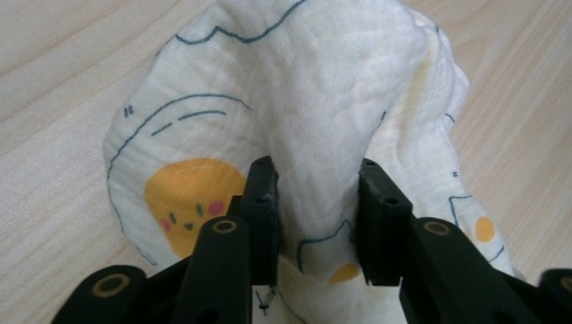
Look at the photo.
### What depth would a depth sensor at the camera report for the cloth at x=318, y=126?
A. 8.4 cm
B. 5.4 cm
A

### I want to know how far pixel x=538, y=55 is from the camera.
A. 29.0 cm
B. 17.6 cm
B

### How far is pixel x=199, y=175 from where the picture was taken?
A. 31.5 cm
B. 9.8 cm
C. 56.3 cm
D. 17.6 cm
B

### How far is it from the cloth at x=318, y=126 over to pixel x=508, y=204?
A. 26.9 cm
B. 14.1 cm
B

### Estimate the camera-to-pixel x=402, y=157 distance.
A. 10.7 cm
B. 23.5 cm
A

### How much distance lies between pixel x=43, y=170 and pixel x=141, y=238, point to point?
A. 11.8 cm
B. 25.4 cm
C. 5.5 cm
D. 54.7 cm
C

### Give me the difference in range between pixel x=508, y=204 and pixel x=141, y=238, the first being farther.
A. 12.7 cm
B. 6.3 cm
B

